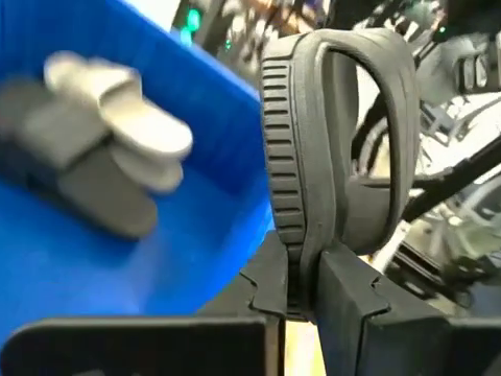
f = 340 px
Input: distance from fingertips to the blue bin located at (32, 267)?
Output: around 0.432 meters
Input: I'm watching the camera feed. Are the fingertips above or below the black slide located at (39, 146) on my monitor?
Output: below
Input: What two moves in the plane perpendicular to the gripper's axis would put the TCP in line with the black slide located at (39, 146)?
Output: 0.284 meters to the left, 0.029 meters down
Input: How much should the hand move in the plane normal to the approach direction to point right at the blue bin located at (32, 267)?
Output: 0.305 meters to the left, 0.172 meters down
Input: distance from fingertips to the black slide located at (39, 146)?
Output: around 0.403 meters
